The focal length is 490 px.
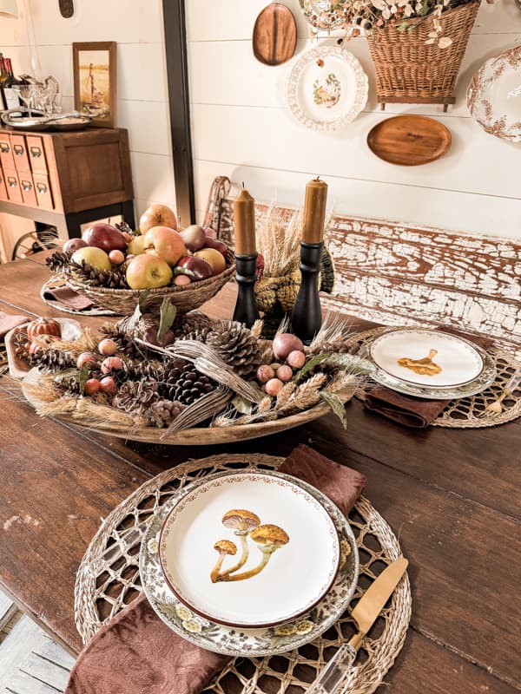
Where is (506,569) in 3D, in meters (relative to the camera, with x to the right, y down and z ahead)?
(0.30, 0.27, 0.60)

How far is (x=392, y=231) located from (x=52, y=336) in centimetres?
141

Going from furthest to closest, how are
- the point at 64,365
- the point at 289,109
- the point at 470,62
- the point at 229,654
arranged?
1. the point at 289,109
2. the point at 470,62
3. the point at 64,365
4. the point at 229,654

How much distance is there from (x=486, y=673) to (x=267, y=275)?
757mm

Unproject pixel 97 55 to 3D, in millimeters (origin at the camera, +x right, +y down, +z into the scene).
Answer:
(-856, -1531, 2564)

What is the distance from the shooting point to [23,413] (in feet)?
2.92

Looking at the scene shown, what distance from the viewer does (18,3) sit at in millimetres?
2812

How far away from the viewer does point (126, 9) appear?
2357 millimetres

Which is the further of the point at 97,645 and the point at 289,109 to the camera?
the point at 289,109

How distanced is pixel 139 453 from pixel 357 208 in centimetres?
160

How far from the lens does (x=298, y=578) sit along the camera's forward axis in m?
0.55

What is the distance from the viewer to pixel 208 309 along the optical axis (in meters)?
1.30

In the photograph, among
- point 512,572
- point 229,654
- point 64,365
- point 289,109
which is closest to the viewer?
point 229,654

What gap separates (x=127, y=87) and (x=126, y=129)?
0.21 meters

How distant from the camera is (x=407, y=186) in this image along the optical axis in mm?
1911

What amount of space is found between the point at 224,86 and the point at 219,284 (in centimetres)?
164

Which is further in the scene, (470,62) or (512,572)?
(470,62)

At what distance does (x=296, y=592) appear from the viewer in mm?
534

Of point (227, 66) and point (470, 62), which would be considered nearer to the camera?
point (470, 62)

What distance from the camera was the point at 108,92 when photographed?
8.45 feet

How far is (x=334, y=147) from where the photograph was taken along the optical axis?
2.03m

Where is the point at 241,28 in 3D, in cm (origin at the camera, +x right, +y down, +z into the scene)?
(-8, -135, 206)

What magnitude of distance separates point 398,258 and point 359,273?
7.0 inches
